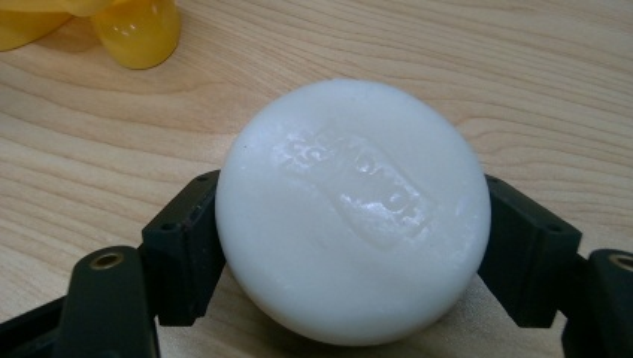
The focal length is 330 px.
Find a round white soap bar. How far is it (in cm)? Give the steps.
Pixel: (353, 205)
Opposite edges: (237, 137), (465, 288)
Span in the image = √((465 − 237)² + (288 − 137)²) = 273 px
True span ≈ 5.8 cm
Distance = focal length × true span ÷ span in the image = 330 × 5.8 ÷ 273 = 7.0 cm
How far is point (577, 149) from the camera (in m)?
0.119
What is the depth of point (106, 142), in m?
0.118
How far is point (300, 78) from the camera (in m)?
0.131
